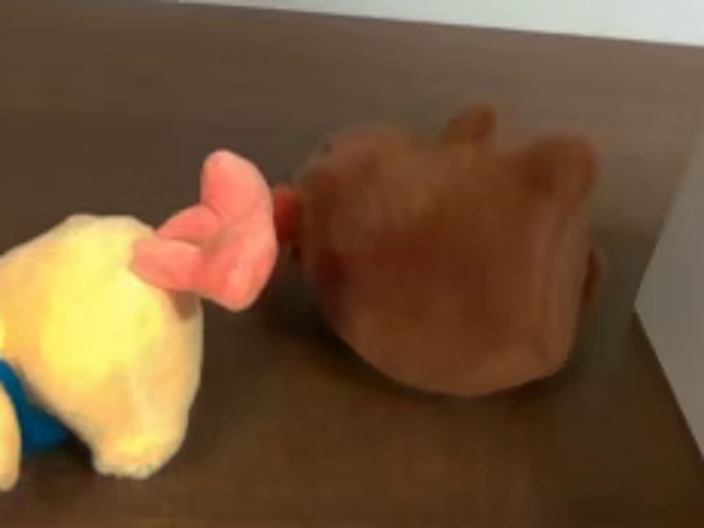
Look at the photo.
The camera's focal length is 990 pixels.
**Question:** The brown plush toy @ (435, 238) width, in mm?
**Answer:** Around 96 millimeters

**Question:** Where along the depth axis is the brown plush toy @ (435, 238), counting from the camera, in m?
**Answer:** Around 0.327 meters

